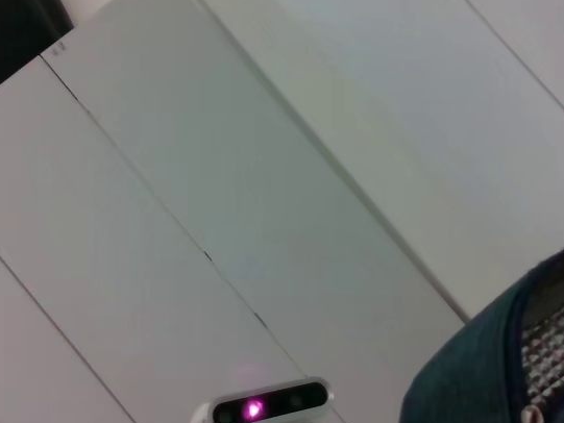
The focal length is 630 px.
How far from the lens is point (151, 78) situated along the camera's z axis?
1.332m

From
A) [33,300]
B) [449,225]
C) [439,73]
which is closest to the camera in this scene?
[439,73]

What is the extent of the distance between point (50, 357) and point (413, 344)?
0.743 m

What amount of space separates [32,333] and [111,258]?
21.0 cm

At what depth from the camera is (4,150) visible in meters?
1.305

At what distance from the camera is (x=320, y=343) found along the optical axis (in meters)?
1.333

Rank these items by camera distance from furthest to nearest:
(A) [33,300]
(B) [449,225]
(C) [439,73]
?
(A) [33,300] → (B) [449,225] → (C) [439,73]

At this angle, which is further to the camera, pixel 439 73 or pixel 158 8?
pixel 158 8

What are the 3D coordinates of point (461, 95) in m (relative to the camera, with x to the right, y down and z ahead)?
(0.213, -0.138, 0.745)

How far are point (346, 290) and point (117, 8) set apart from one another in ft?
2.519

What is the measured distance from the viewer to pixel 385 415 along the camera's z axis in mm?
1338

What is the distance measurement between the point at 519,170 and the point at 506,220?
0.138m

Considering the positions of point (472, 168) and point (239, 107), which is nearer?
point (472, 168)

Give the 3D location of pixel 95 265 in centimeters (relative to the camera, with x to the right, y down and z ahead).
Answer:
(-38.1, 11.0, 130.6)

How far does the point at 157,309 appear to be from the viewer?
131.3 cm

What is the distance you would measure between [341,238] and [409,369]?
312mm

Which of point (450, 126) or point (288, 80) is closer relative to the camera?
point (450, 126)

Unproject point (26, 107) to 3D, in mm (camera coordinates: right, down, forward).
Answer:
(-524, -214, 1314)

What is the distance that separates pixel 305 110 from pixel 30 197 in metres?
0.586

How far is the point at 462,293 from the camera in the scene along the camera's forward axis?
1.269 meters

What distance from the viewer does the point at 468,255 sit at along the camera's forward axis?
1.087 metres

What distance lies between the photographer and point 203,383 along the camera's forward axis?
1316 mm

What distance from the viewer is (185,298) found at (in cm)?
131.8
